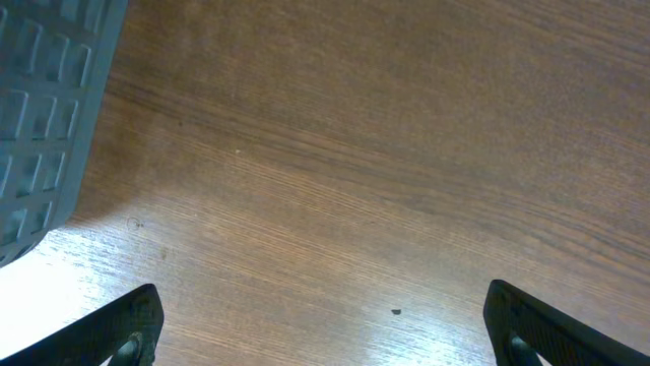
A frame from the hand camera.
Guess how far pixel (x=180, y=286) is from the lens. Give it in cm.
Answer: About 28.6 centimetres.
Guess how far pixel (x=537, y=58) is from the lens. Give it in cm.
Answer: About 27.8 centimetres.
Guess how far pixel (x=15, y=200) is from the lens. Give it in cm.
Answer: About 19.6 centimetres.
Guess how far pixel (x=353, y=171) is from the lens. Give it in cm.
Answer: About 28.1 centimetres.
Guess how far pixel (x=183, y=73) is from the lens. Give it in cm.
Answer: About 26.9 centimetres.
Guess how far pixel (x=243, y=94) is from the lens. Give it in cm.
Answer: About 27.2 centimetres.
